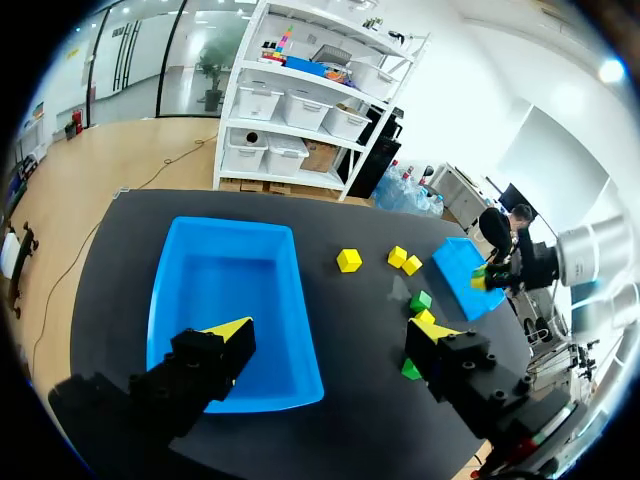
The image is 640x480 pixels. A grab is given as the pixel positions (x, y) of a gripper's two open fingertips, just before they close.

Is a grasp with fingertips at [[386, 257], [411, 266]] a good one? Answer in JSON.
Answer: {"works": false, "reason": "blocked"}

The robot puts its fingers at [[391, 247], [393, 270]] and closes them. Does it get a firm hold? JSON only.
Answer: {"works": true}

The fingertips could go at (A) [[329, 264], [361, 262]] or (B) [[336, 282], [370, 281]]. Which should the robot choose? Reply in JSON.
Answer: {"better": "A", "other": "misses"}

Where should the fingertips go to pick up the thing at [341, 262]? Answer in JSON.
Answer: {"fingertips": [[333, 253], [360, 273]]}

